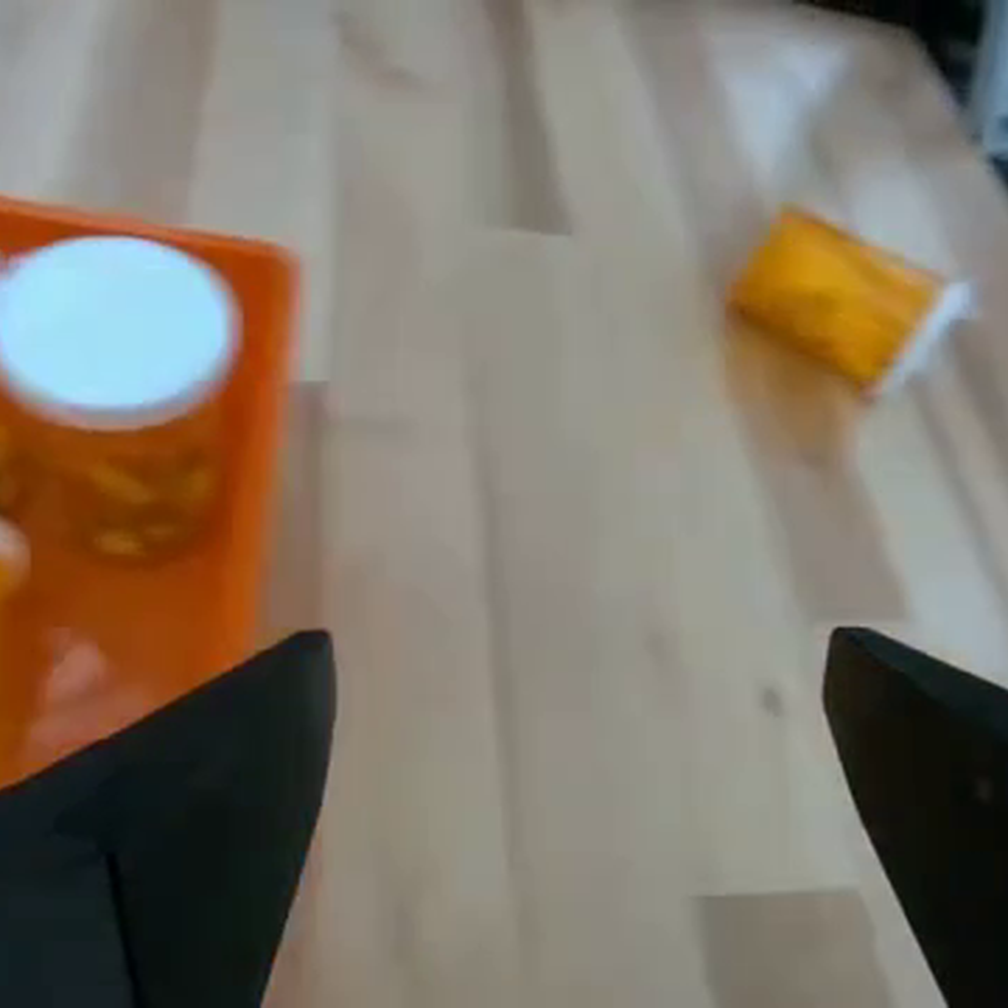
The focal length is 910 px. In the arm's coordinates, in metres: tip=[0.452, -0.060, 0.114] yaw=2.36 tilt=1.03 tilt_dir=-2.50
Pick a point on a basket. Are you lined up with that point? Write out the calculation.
Basket: at (186, 634)
Spot straight below the gripper: (426, 912)
Error right in the image ~ -0.062 m
Error up in the image ~ 0.057 m
Image right, in the arm's axes = (cos(yaw), sin(yaw)) = (cos(2.36), sin(2.36)) = (-0.710, 0.704)
Image up, in the arm's axes = (-sin(yaw), cos(yaw)) = (-0.704, -0.710)
Move = error right * image right + error up * image up = -0.062 * (-0.710, 0.704) + 0.057 * (-0.704, -0.710) = (0.004, -0.084) m
Target = tip + move = (0.452, -0.060) + (0.004, -0.084) = (0.456, -0.144) m
Distance to move = sqrt(0.004**2 + (-0.084)**2) = 0.084 m
Lined up (within 0.02 m)? 0.084 >= 0.02, so no
